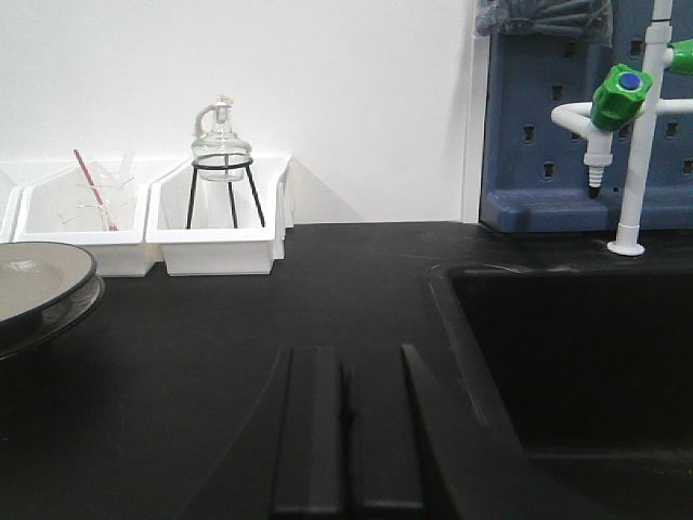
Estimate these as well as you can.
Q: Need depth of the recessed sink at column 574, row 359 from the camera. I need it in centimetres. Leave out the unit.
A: 68.9
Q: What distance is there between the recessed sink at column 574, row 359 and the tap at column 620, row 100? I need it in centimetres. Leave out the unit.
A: 35.7
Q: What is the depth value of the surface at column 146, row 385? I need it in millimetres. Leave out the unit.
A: 457
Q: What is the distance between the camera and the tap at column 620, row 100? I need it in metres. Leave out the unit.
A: 0.464
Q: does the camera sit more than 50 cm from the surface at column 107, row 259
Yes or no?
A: yes
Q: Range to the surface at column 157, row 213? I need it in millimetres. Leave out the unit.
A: 657
